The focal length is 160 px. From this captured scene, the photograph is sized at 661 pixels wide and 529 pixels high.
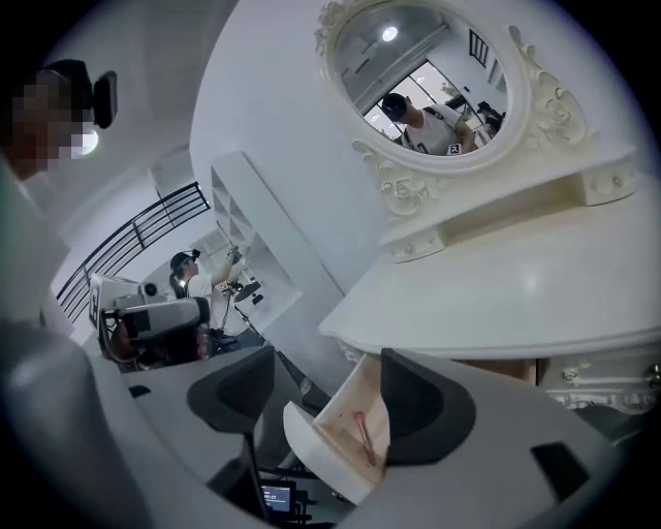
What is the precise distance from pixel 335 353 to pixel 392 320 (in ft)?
2.960

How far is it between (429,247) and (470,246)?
10.7cm

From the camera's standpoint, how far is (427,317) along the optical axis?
233mm

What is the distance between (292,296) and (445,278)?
0.962 metres

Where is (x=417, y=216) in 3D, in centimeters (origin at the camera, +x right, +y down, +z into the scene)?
(28.6, -17.3, 44.2)

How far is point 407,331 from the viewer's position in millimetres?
239

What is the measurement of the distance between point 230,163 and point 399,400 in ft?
4.383

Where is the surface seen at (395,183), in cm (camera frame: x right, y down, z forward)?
(21.5, -27.9, 43.8)

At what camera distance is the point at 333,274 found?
1.090 metres

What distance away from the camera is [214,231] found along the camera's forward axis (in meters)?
2.496

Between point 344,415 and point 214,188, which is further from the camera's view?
point 214,188

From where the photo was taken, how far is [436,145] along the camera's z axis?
308mm

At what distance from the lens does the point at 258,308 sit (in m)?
1.964

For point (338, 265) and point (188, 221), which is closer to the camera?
point (338, 265)

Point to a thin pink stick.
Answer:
(365,434)

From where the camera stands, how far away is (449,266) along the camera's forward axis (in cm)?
29.9

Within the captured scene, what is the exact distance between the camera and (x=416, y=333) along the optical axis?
8.71 inches

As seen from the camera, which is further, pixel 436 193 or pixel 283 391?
pixel 283 391
